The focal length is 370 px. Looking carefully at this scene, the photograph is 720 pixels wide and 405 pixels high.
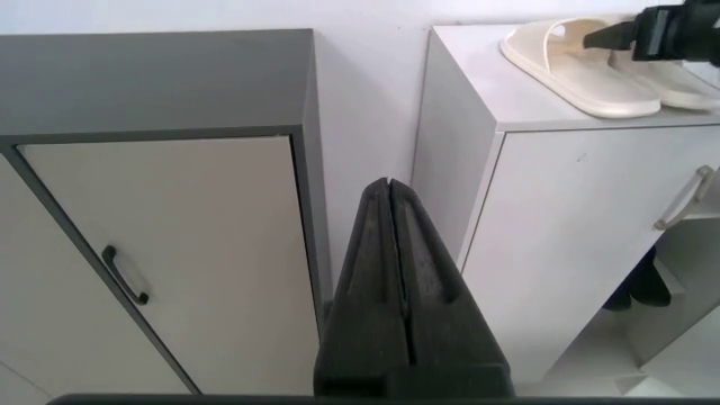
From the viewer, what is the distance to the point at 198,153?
34.8 cm

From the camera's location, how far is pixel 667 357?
707 millimetres

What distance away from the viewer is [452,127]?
1.561ft

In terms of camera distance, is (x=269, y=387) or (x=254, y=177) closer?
(x=254, y=177)

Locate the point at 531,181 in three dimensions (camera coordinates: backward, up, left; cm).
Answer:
(-39.9, 2.8, -18.8)

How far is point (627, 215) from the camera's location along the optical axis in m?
0.447

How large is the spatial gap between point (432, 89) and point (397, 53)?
8.3 centimetres

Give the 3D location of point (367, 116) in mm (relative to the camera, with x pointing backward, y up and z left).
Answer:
(-644, 160, -14)

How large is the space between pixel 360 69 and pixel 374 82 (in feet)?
0.106

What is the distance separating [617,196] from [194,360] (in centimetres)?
64.8

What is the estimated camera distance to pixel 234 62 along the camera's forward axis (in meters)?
0.451

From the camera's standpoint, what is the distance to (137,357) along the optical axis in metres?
0.566

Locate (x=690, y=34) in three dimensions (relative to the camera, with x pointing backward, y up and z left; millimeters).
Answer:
(-340, 163, -311)

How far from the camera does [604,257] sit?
0.496m

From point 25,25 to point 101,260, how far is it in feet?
1.237

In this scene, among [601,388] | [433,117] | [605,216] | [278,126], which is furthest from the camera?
[601,388]

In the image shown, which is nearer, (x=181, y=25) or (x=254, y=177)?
(x=254, y=177)

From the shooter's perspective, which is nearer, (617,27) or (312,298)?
(617,27)

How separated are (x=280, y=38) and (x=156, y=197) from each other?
28.8 centimetres

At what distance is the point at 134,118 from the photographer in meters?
0.348

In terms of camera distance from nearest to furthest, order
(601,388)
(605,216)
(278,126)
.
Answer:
(278,126), (605,216), (601,388)

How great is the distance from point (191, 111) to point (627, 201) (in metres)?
0.498

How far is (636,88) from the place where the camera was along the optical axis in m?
0.388
